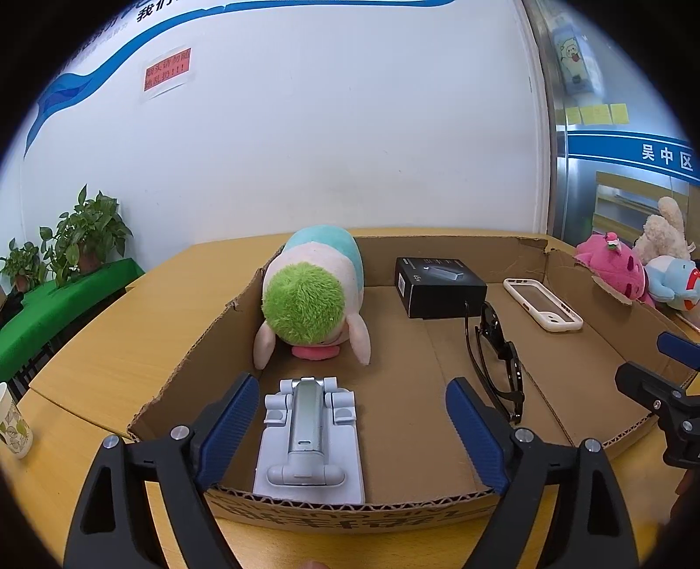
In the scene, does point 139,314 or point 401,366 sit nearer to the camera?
point 401,366

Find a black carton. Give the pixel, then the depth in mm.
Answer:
(438, 285), 289 mm

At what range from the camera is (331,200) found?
0.801 m

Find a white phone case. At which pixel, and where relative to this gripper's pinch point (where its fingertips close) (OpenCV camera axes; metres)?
[543,304], offset (0.279, -0.031, 0.188)

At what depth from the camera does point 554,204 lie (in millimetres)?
757

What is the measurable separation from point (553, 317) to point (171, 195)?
1111 millimetres

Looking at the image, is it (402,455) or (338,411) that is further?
(338,411)

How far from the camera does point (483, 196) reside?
2.589ft

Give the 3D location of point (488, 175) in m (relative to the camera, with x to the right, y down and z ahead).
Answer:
(0.464, -0.432, 0.754)

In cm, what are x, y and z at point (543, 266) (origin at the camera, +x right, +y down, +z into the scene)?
(33.1, -6.2, 37.4)

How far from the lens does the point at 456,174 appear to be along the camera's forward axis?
75.8cm

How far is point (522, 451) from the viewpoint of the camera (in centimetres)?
5.8

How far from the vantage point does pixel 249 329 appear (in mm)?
212

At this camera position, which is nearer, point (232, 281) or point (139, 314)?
point (139, 314)

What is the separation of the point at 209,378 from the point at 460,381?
0.481ft

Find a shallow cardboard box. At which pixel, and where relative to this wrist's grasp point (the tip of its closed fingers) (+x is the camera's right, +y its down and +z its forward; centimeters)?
(547, 263), offset (33.9, -10.2, 23.9)

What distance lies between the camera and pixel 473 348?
0.832 ft

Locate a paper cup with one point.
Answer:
[13,427]

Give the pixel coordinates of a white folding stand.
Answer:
[309, 438]

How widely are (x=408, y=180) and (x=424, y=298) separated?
0.618 meters

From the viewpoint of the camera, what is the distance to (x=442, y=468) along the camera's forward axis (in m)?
0.142

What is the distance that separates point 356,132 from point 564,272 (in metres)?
0.683
